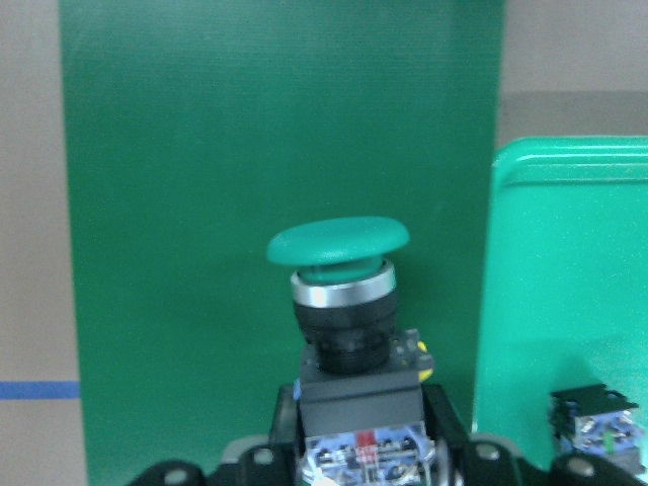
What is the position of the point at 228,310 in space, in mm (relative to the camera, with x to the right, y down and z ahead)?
(-36, 25, 173)

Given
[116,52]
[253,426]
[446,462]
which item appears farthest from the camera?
[253,426]

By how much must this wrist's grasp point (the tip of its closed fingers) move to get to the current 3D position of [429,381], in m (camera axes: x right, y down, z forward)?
(0.028, -0.004, 0.022)

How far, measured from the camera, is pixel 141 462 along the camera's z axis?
0.584 feet

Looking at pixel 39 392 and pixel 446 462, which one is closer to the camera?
pixel 446 462

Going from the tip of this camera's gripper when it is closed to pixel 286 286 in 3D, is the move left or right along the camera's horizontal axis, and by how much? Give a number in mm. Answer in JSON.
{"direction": "left", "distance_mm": 26}

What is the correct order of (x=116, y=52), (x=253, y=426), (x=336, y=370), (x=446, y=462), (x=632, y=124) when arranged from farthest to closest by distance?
(x=632, y=124), (x=253, y=426), (x=116, y=52), (x=336, y=370), (x=446, y=462)

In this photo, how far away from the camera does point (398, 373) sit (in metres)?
0.131

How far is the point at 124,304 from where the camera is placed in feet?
0.558

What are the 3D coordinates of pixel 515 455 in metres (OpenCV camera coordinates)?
(0.044, 0.049, 0.109)

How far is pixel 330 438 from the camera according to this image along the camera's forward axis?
0.127 meters

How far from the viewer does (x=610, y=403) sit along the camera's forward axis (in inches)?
9.70

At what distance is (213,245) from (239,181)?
0.025 m

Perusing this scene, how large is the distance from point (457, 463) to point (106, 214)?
0.446ft

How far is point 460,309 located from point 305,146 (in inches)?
3.30

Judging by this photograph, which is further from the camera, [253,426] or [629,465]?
[629,465]

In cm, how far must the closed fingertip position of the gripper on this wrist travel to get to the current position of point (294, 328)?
3.8

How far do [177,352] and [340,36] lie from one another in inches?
5.01

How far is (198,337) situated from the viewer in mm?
174

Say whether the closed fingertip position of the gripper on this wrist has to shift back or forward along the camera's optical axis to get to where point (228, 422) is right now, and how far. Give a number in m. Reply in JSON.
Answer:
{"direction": "forward", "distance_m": 0.019}

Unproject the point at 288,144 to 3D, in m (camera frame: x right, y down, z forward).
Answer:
(-0.013, -0.035, 0.166)

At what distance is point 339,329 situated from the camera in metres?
0.129

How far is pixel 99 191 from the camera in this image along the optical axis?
0.164 meters

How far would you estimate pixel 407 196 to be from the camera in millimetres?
171

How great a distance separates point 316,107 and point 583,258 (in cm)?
17.2

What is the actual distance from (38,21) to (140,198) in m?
0.121
